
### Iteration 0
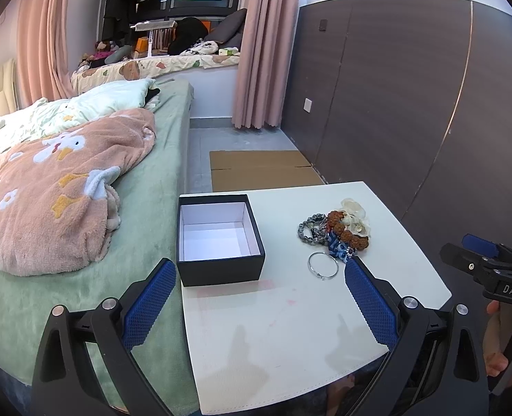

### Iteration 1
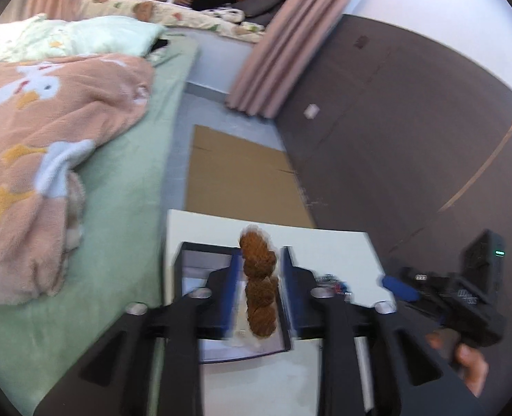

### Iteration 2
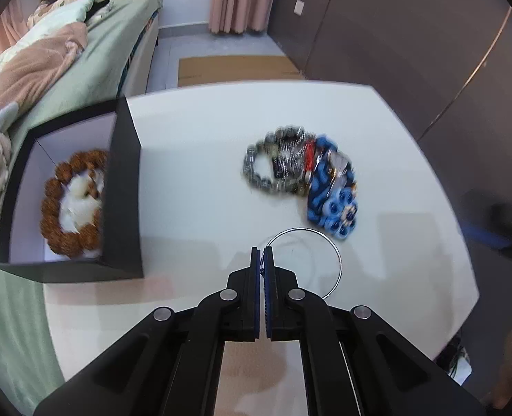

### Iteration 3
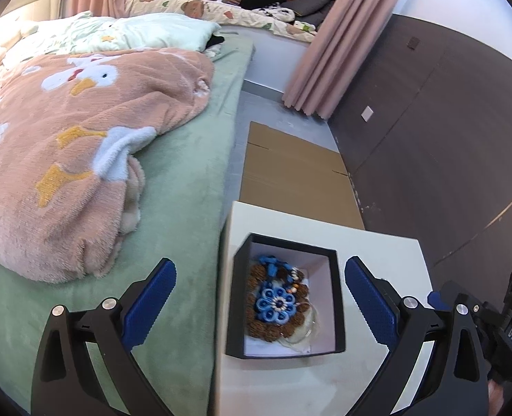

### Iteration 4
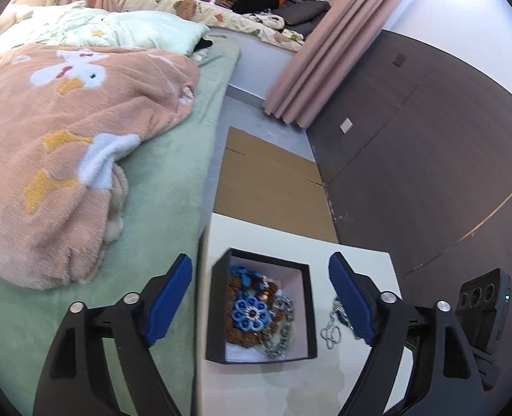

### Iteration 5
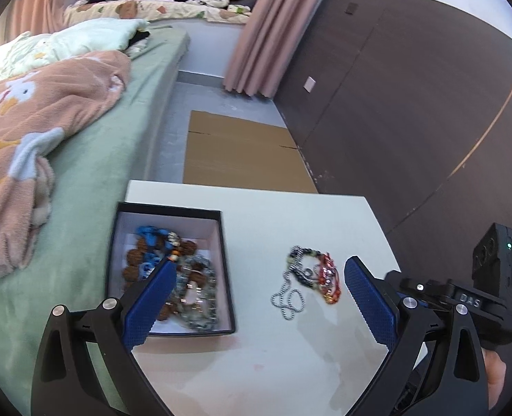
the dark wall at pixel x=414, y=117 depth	57.8 cm.
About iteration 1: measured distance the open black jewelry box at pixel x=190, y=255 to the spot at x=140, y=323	15.5 cm.
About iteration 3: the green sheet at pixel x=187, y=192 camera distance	28.0 cm.
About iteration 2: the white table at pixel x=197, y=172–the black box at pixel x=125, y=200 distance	6.7 cm.
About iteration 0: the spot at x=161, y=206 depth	37.6 cm.
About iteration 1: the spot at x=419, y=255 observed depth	60.7 cm.
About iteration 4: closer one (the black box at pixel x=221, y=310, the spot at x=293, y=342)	The black box at pixel x=221, y=310.
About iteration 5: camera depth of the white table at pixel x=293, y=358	19.4 cm.
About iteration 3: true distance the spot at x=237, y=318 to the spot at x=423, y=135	108.5 cm.
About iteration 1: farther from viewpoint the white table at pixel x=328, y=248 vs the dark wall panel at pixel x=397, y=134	The dark wall panel.
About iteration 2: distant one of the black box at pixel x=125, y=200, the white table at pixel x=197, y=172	The white table.
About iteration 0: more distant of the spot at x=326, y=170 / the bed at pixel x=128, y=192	The spot at x=326, y=170.
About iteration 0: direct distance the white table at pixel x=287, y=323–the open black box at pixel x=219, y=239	16.4 cm.
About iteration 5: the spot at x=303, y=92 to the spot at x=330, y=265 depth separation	98.1 cm.
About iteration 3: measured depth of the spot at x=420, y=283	32.5 cm.
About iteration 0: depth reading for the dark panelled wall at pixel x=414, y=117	60.1 cm.
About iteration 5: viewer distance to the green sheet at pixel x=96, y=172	24.3 cm.
